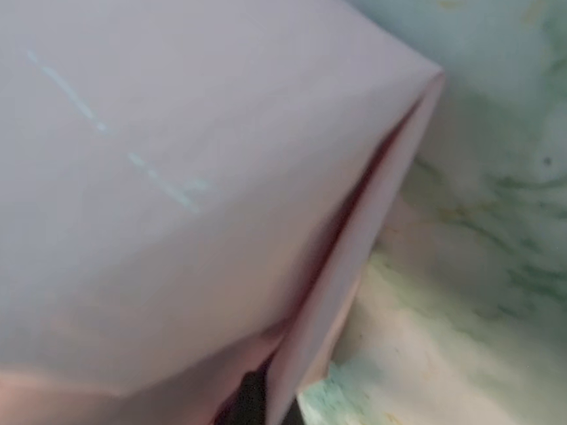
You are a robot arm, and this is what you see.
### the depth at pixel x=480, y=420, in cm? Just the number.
10.6

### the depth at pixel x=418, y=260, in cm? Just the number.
10.2

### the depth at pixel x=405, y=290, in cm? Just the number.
11.1

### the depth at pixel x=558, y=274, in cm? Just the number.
7.2

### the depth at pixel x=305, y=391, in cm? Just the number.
22.8

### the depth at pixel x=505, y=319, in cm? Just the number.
8.6

